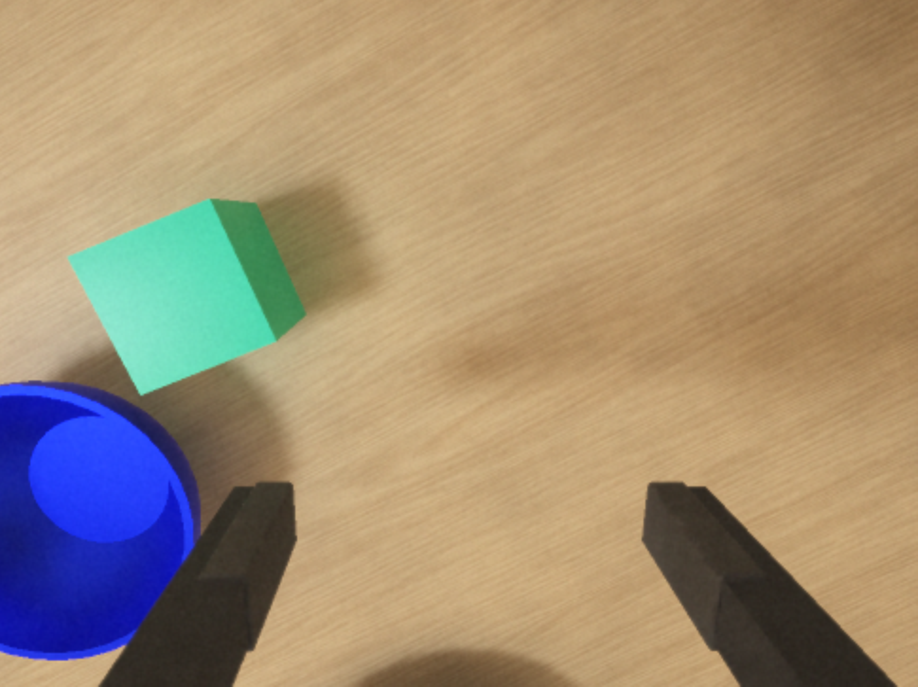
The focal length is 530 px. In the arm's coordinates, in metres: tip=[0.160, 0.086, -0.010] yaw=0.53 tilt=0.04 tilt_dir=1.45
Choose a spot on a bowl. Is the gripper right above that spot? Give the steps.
Bowl: pixel (61, 517)
Where the gripper would land: (450, 403)
Error right in the image ≈ -0.153 m
Error up in the image ≈ -0.044 m
Image right, in the arm's axes = (cos(yaw), sin(yaw)) = (cos(0.53), sin(0.53)) = (0.863, 0.506)
Image up, in the arm's axes = (-sin(yaw), cos(yaw)) = (-0.506, 0.863)
Move = error right × image right + error up × image up = -0.153 × (0.863, 0.506) + (-0.044) × (-0.506, 0.863) = (-0.110, -0.115) m
New position = tip + move = (0.160, 0.086) + (-0.110, -0.115) = (0.050, -0.029) m
Length of the move = √((-0.110)² + (-0.115)²) = 0.159 m
Lined up (within 0.02 m)? 0.159 ≥ 0.02, so no
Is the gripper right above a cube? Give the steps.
Cube: pixel (190, 290)
Where the gripper would land: (450, 403)
Error right in the image ≈ -0.079 m
Error up in the image ≈ 0.052 m
Image right, in the arm's axes = (cos(yaw), sin(yaw)) = (cos(0.53), sin(0.53)) = (0.863, 0.506)
Image up, in the arm's axes = (-sin(yaw), cos(yaw)) = (-0.506, 0.863)
Move = error right × image right + error up × image up = -0.079 × (0.863, 0.506) + 0.052 × (-0.506, 0.863) = (-0.094, 0.005) m
New position = tip + move = (0.160, 0.086) + (-0.094, 0.005) = (0.066, 0.091) m
Length of the move = √((-0.094)² + 0.005²) = 0.094 m
Lined up (within 0.02 m)? 0.094 ≥ 0.02, so no
